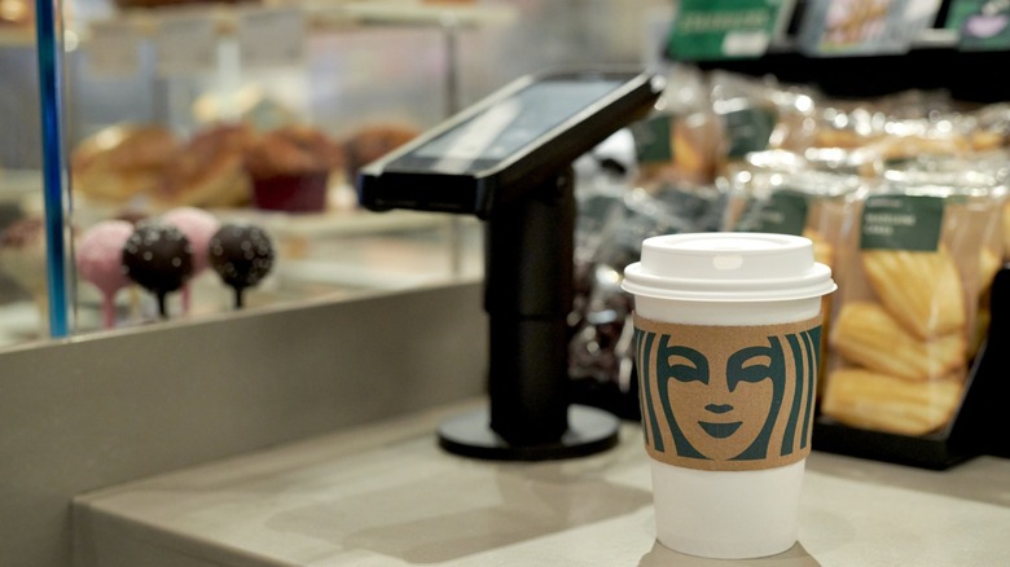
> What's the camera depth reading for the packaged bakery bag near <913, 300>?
1018 mm or so.
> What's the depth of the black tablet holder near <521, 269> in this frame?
It's roughly 1031 mm from the lens.
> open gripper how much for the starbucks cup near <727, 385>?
My estimate is 81 mm.
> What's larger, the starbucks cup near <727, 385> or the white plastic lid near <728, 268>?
The starbucks cup is physically larger.
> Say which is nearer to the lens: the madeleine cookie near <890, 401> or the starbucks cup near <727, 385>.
Pretty sure it's the starbucks cup.
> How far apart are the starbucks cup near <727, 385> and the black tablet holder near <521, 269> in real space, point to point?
About 201 mm.
